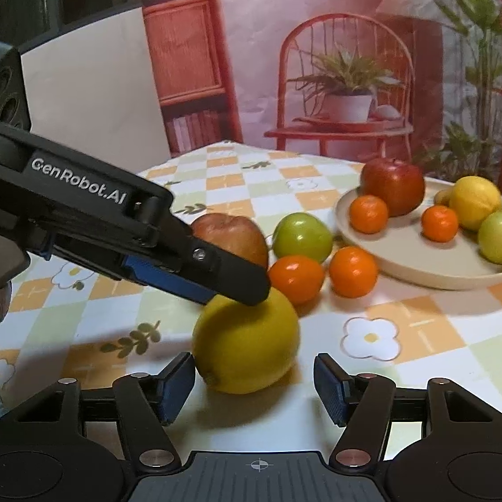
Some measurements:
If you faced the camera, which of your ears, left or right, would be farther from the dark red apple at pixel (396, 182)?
right
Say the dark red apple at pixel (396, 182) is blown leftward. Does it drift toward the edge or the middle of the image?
the middle
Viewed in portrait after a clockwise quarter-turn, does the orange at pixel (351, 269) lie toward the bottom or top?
bottom
